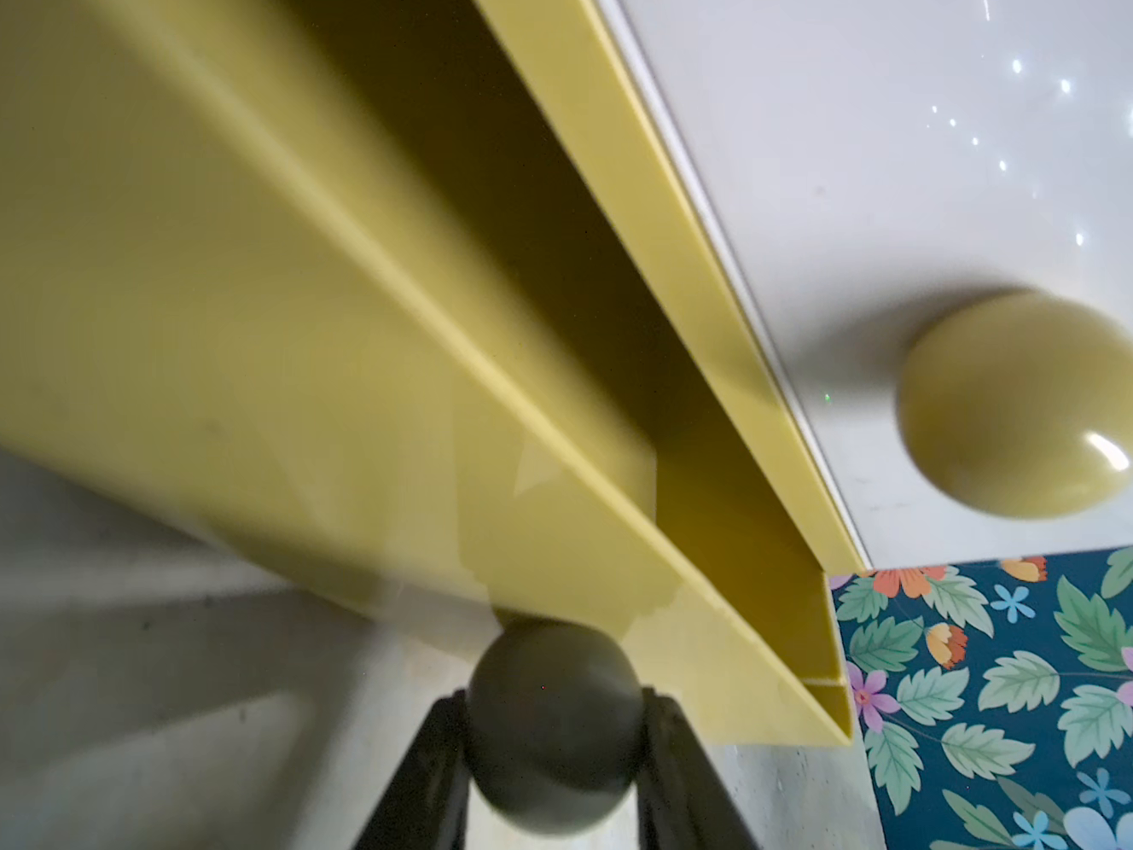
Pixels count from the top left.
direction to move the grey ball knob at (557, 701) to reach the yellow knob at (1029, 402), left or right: right
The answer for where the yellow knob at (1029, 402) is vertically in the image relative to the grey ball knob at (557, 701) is up.
